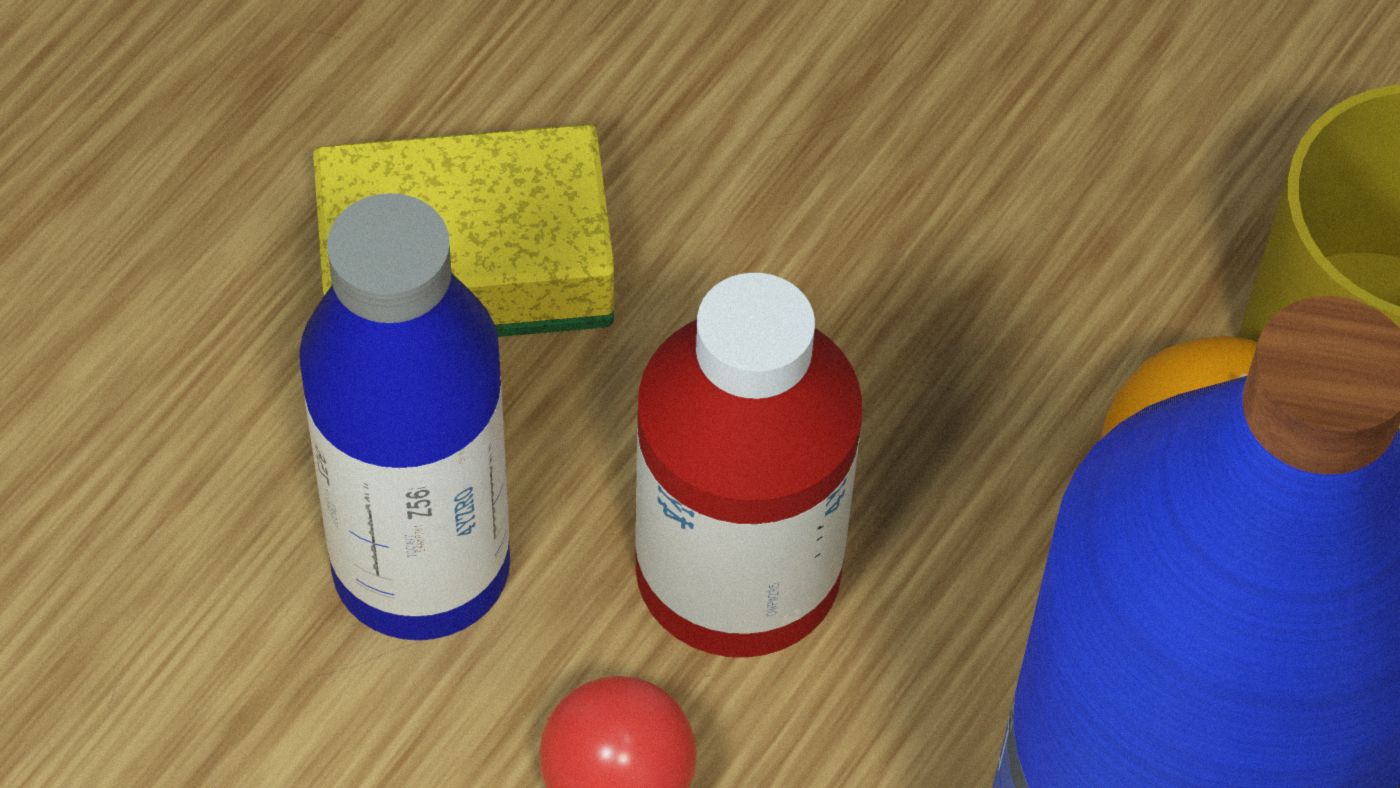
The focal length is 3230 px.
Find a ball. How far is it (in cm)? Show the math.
Position in the image: (618, 738)
Edges: (542, 732), (693, 732)
Span in pixels = 693 - 542 = 151 px
True span ~ 4.1 cm
Distance = focal length * true span / span in pixels = 3230 * 4.1 / 151 = 87.7 cm
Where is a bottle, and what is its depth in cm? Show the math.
Position in the image: (406, 425)
Edges: (308, 423), (502, 410)
Span in pixels = sqrt((502 - 308)**2 + (423 - 410)**2) = 194 px
True span ~ 5.1 cm
Distance = focal length * true span / span in pixels = 3230 * 5.1 / 194 = 84.9 cm
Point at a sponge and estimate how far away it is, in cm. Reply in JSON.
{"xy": [496, 216], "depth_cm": 95.9}
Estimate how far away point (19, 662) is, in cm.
91.2
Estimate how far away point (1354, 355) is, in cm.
60.6
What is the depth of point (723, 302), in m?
0.827
